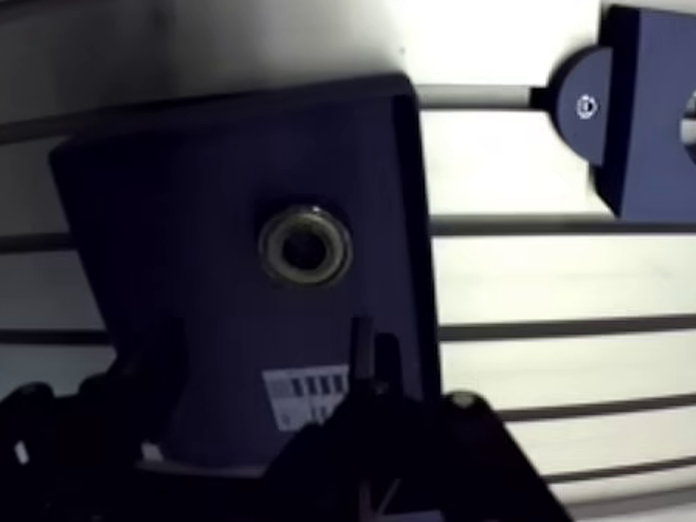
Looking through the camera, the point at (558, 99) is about 0.191 meters away.
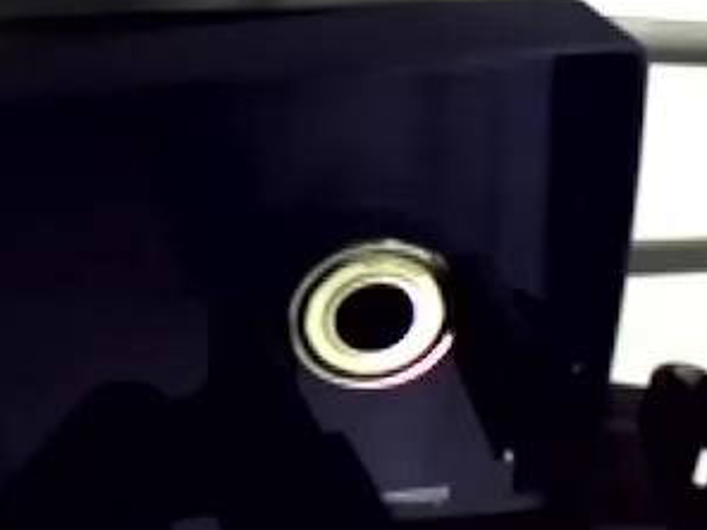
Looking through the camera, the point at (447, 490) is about 0.220 meters away.
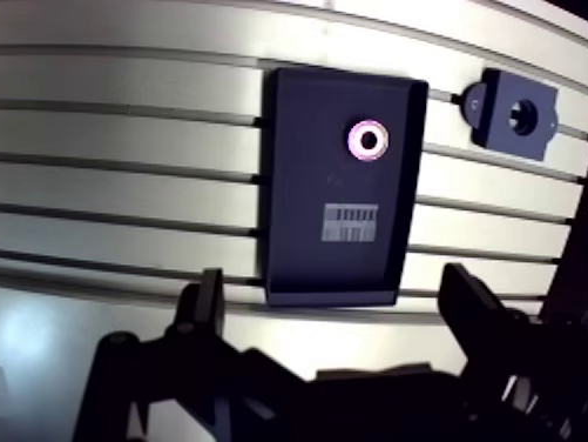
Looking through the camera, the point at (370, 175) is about 0.397 meters away.
